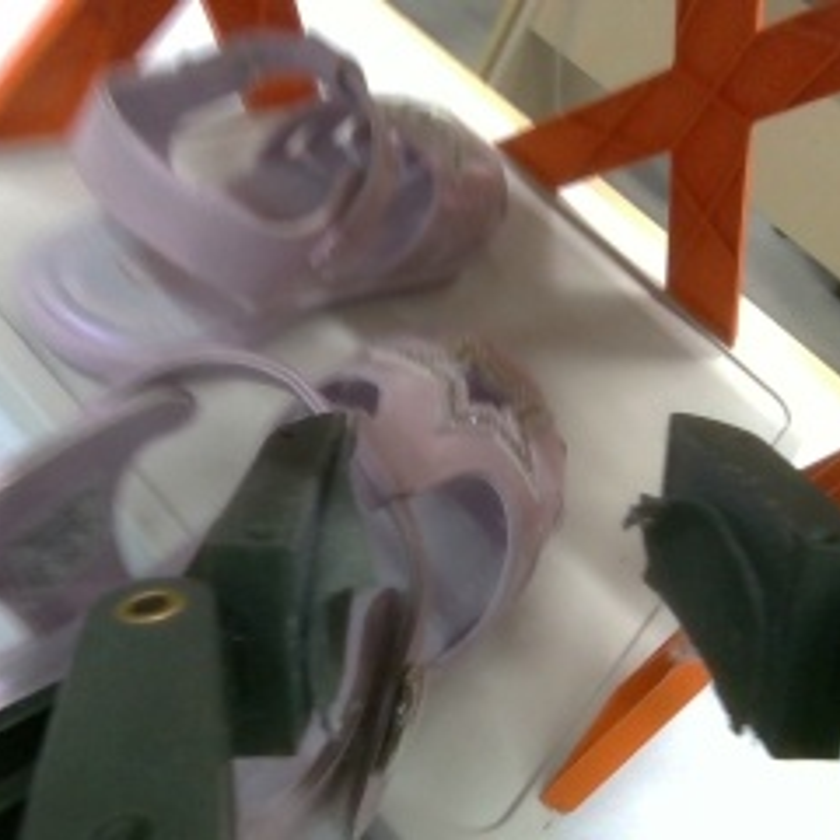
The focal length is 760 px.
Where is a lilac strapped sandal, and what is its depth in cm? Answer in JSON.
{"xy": [306, 236], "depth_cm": 17.6}
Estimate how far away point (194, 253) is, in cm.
16.8
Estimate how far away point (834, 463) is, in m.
0.186
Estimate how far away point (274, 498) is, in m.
0.081
